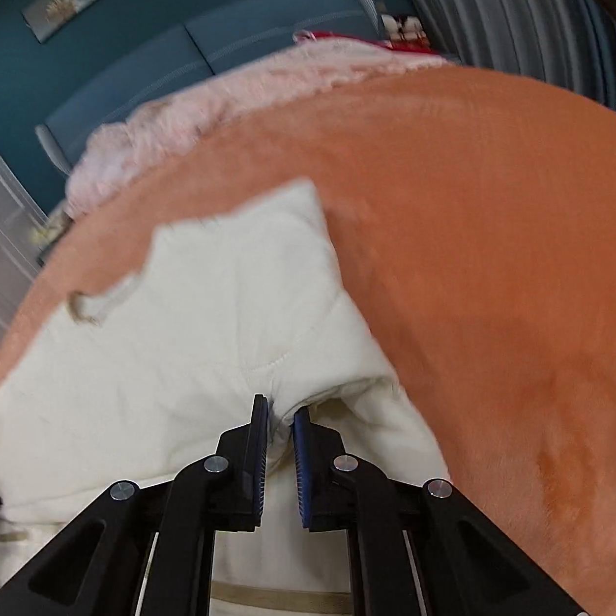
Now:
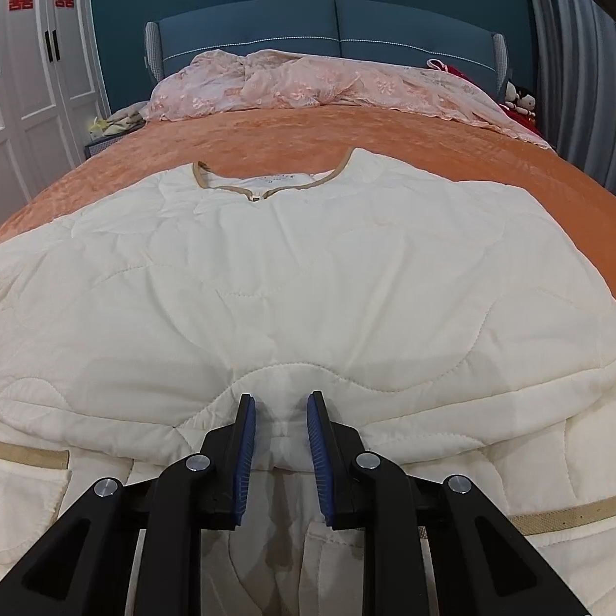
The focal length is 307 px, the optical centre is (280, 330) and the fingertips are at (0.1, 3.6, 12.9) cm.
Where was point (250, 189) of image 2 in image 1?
[98, 315]
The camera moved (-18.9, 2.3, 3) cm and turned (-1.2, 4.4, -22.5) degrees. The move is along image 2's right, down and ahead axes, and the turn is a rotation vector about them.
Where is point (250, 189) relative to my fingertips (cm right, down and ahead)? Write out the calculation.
In image 1: (98, 315)
Lens distortion: too large to triangulate
Depth by eye ≈ 26.5 cm
Right of the camera ≈ -2.7 cm
Down from the camera ≈ -13.3 cm
From the fingertips = (right, down, depth) - fingertips = (-2.7, -13.3, 26.5) - (0.1, 3.6, 12.9) = (-2.8, -16.9, 13.6) cm
Is that point where the fingertips would close? no
